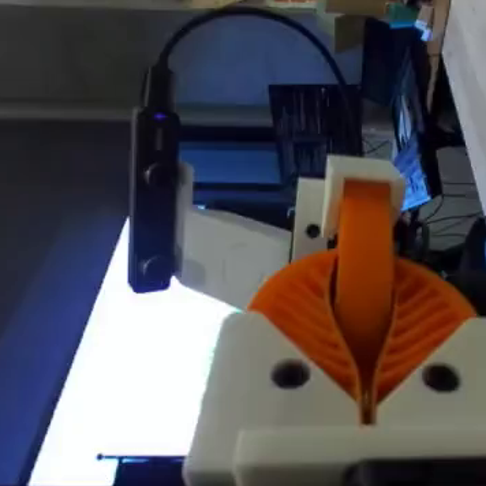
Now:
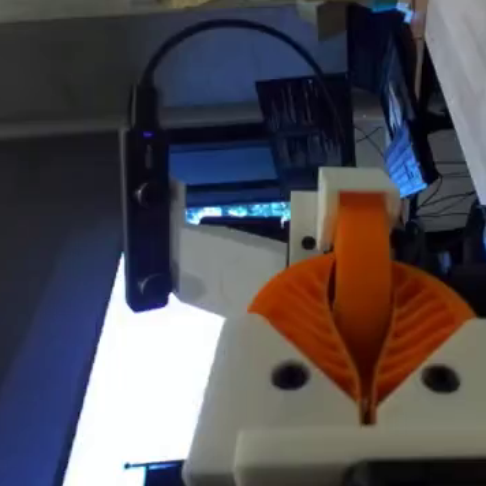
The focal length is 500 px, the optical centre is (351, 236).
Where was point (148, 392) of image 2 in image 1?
[129, 385]
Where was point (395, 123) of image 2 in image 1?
[404, 135]
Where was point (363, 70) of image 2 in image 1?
[376, 83]
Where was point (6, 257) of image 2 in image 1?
[0, 237]
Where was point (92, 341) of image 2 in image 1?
[78, 329]
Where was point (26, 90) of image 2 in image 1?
[39, 74]
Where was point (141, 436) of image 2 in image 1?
[118, 429]
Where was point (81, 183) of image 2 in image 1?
[84, 170]
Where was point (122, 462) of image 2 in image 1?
[95, 452]
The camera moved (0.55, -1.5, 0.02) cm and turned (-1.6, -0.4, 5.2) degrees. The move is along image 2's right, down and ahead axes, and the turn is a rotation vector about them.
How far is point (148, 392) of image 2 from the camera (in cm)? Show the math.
Match in image 1: (129, 385)
Lens distortion: small
Without the rotation = (129, 385) rotated by (1.6, 0.4, -5.2) degrees = (149, 389)
Parallax in y = 389 - 392 = -3 px, too small to triangulate
Estimated depth ≈ 254.7 cm
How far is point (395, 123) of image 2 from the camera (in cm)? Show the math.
Match in image 1: (404, 135)
Lens distortion: small
Without the rotation = (404, 135) rotated by (1.6, 0.4, -5.2) degrees = (398, 116)
Parallax in y = 116 - 123 = -7 px, too small to triangulate
Estimated depth ≈ 111.4 cm
